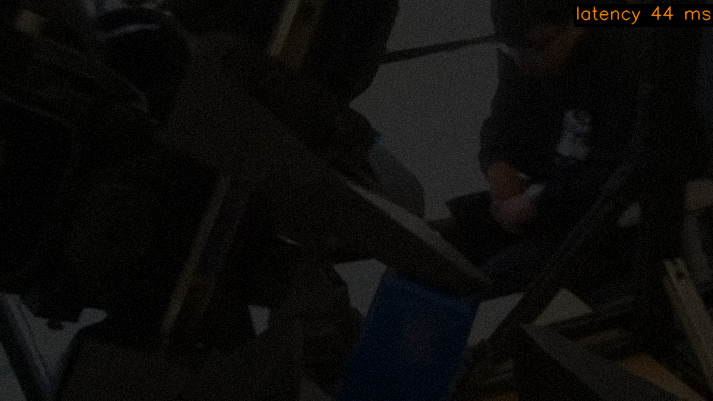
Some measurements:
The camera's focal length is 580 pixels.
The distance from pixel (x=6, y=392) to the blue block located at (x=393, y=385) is 2.80 m.
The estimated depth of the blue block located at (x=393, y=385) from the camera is 0.09 m.
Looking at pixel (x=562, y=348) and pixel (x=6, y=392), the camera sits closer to pixel (x=562, y=348).
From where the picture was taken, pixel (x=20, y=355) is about 2.10 m away.
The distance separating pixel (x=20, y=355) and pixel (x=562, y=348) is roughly 2.45 m.
